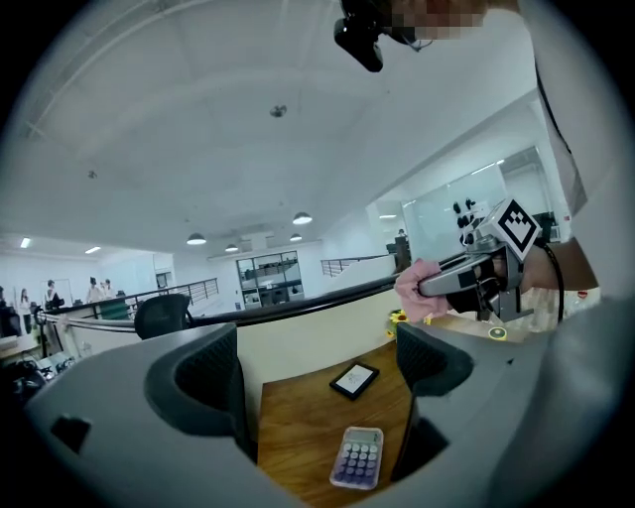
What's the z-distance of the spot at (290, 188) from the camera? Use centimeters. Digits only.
399.7
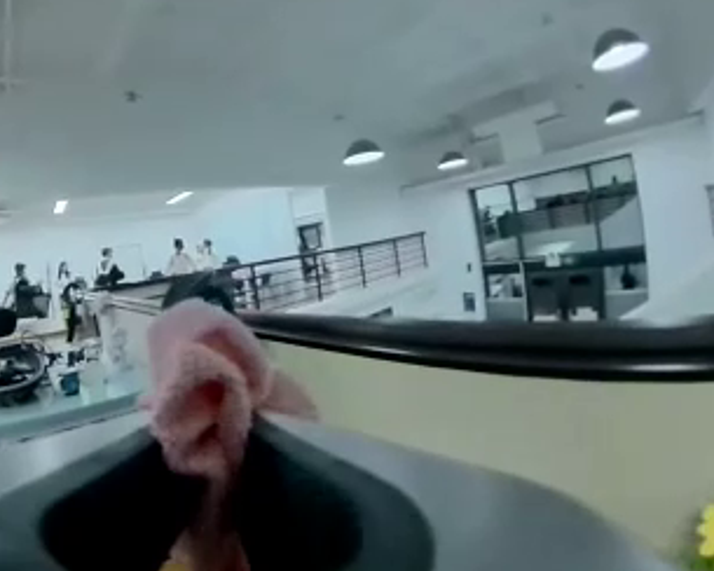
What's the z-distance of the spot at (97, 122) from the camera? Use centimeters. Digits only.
280.7
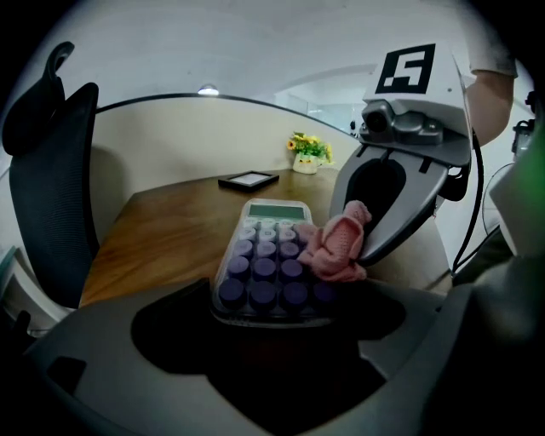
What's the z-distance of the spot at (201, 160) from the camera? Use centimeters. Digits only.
35.5
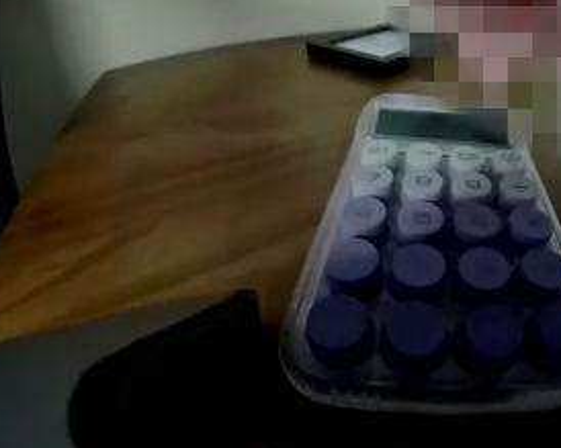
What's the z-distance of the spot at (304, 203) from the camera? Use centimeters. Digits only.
16.0
